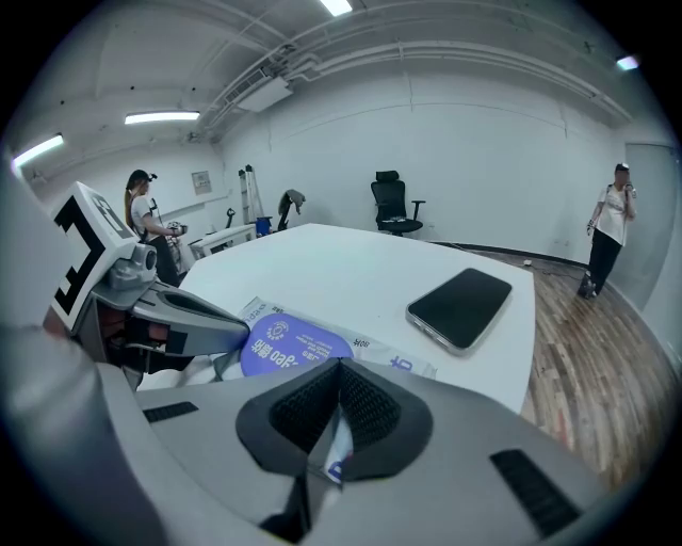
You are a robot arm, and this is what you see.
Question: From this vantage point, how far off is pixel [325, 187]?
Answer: 244 centimeters

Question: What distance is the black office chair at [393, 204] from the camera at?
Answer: 207 centimeters

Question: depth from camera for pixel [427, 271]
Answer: 25 centimeters

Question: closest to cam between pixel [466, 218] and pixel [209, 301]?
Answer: Pixel [209, 301]

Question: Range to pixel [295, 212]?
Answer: 288 centimeters

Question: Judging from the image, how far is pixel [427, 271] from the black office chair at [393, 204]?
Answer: 216 centimeters

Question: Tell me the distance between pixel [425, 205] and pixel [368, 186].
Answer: 89 centimeters

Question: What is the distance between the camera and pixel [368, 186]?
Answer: 221 centimeters

